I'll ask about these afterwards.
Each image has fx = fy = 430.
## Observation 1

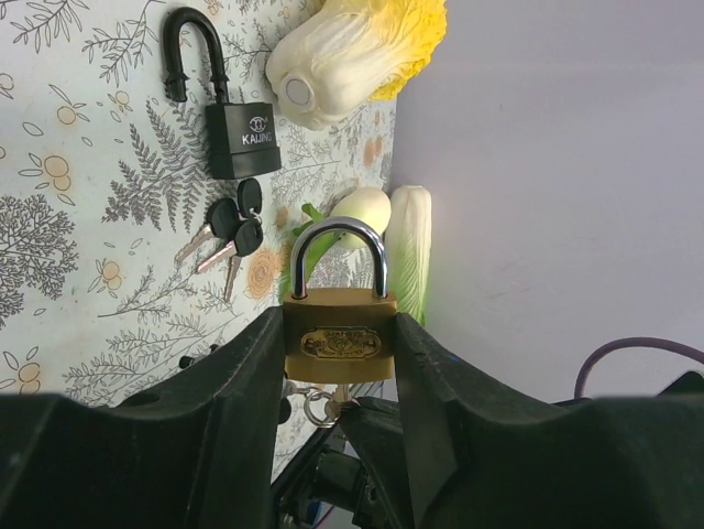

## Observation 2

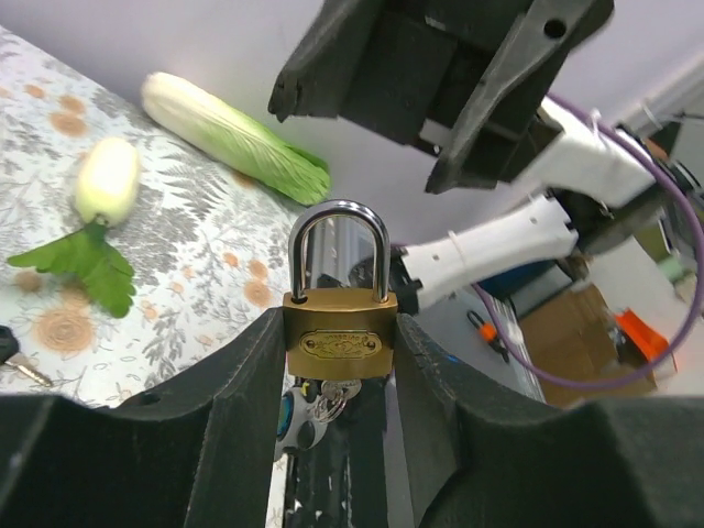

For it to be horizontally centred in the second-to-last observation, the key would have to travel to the right.
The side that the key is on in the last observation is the left.
